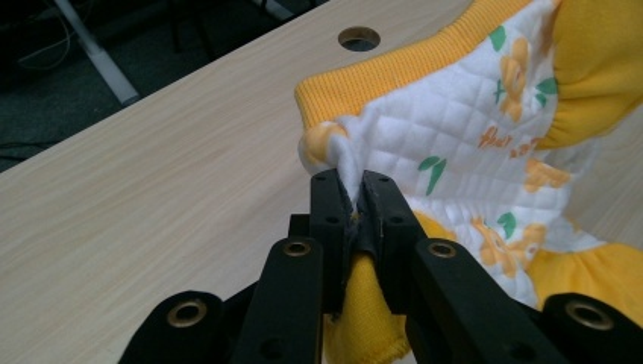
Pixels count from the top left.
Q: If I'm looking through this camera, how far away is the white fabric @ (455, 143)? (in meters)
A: 0.112
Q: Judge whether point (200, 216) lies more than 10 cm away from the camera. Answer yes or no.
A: yes
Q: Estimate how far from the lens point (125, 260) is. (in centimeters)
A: 24.5
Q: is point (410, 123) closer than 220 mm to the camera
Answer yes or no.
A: yes
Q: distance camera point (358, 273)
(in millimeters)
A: 82
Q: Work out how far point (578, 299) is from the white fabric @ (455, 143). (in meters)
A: 0.064
